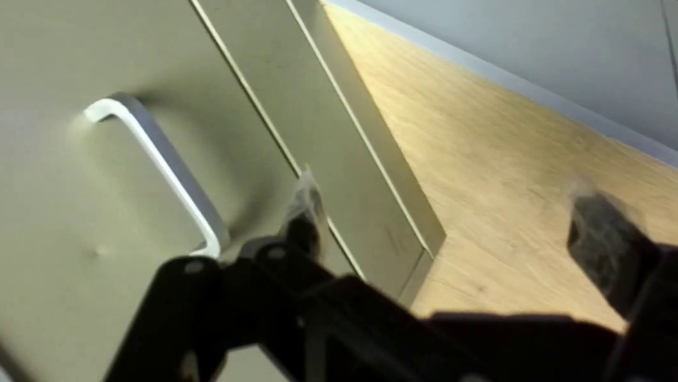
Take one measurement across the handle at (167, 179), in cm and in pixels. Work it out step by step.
True size ~ 9.1 cm
Edges: (105, 98), (221, 249)
Size in the image = sqrt((221 - 105)**2 + (249 - 98)**2) = 190 px
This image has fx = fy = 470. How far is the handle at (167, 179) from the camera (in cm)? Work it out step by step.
Distance from the camera = focal length * true size / size in the image = 470 * 9.1 / 190 = 22.5 cm
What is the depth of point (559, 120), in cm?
36.2
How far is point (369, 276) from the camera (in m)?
0.37
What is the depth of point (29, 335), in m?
0.19
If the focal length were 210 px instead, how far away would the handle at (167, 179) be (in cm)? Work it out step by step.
Distance from the camera = focal length * true size / size in the image = 210 * 9.1 / 190 = 10.1 cm
